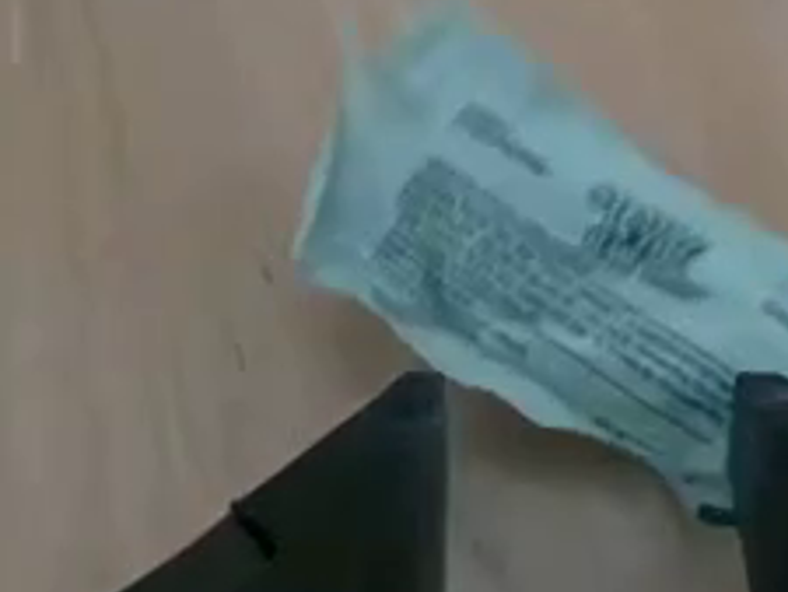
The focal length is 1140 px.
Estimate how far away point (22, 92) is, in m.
0.13
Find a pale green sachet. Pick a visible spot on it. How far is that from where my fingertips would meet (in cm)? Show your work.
Where the fingertips would meet: at (588, 418), depth ≈ 10.9 cm
Pale green sachet: at (590, 292), depth ≈ 11.0 cm
Forward = object depth - fingertip depth = 11.0 - 10.9 = 0.1 cm
Right of the fingertips ≈ 0.0 cm
Down from the fingertips ≈ -1.2 cm
Distance = √(forward² + right² + down²) = √(0.1² + 0.0² + (-1.2)²) = 1.2 cm
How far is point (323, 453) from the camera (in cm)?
8.5
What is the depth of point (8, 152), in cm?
12.2
